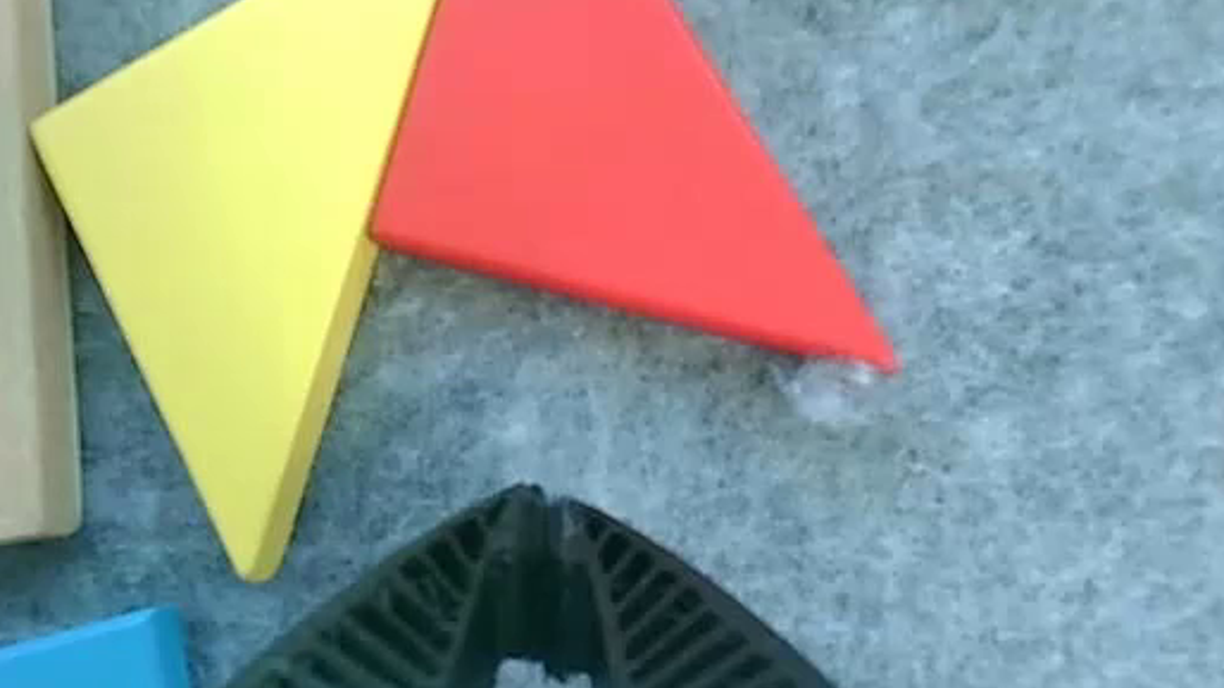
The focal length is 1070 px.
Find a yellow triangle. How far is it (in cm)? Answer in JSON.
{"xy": [215, 172], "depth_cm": 13.9}
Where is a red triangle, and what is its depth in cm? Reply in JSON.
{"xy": [575, 151], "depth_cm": 13.6}
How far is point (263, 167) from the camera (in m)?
0.139
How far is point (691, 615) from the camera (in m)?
0.102
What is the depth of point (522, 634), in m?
0.115
